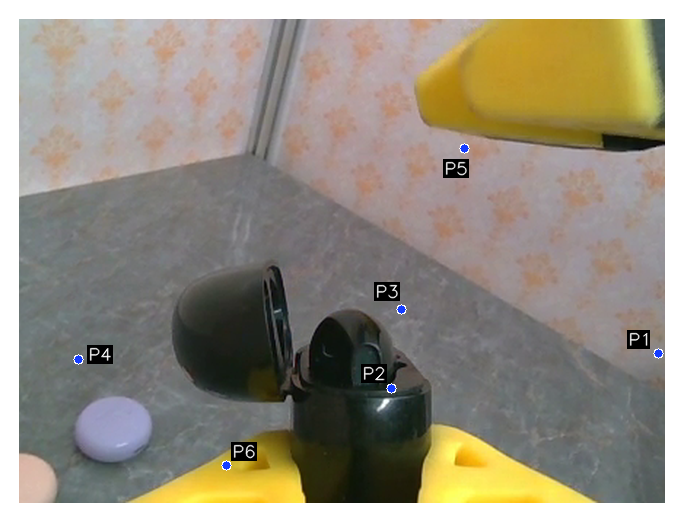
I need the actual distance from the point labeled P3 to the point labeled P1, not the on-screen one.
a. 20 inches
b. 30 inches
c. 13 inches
c
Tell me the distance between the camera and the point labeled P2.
3 inches.
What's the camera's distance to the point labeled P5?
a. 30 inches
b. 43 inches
a
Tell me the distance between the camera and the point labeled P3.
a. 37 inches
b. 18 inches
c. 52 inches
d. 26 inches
d
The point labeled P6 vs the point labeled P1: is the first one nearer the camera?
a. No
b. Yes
b
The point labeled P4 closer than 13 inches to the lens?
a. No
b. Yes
a
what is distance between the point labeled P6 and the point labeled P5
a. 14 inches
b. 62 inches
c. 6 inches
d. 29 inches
d
